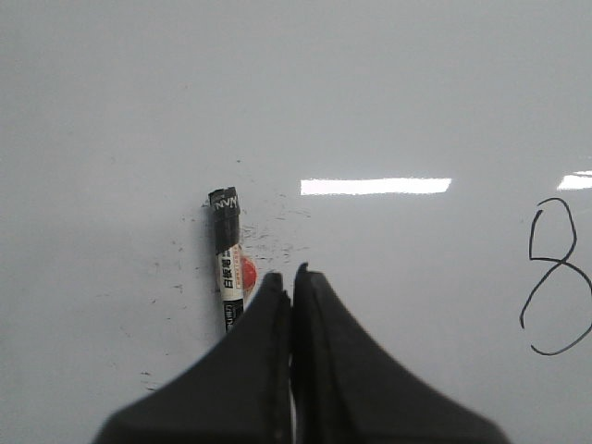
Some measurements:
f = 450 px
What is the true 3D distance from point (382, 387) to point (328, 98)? 12.1 inches.
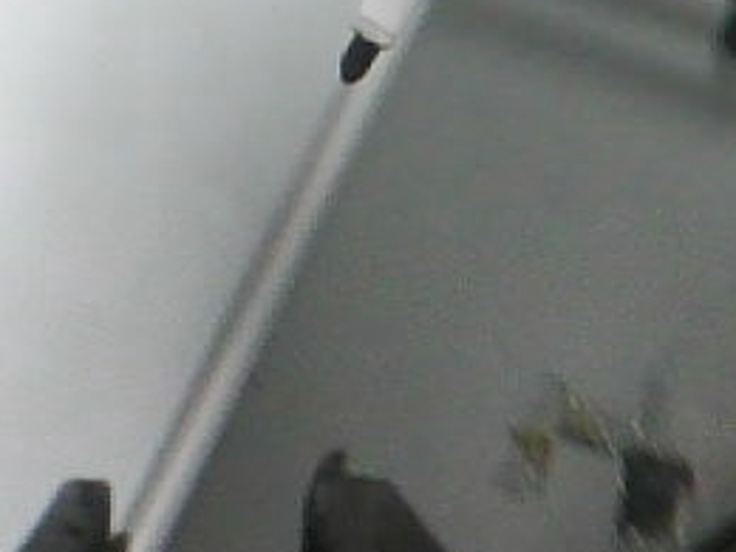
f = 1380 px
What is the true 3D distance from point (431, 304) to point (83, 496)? 41.0 inches.
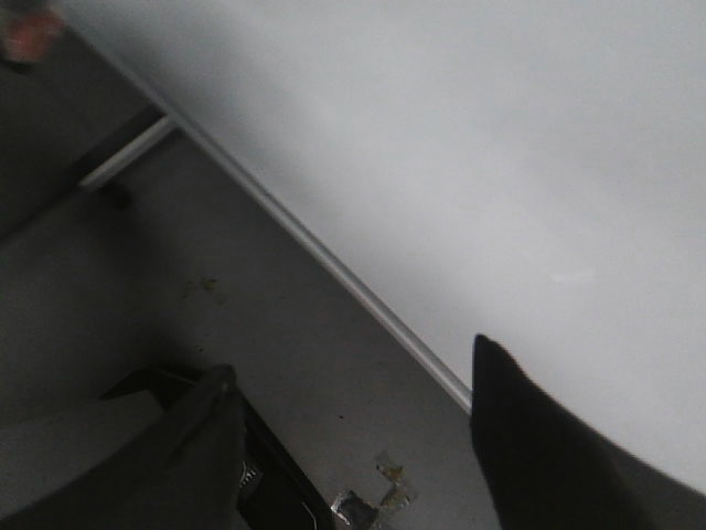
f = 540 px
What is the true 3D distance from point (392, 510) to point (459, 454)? 6.2 inches.
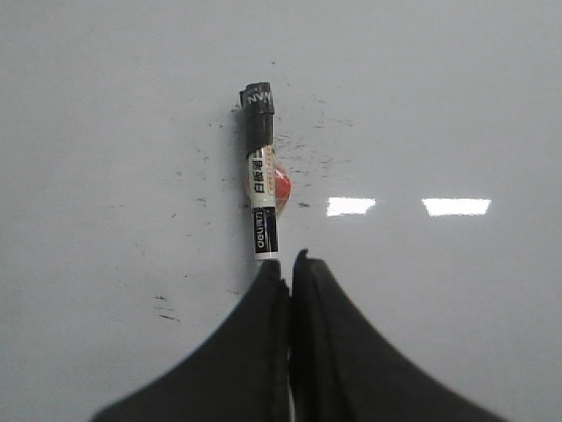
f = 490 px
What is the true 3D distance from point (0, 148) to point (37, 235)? 2.6 inches.
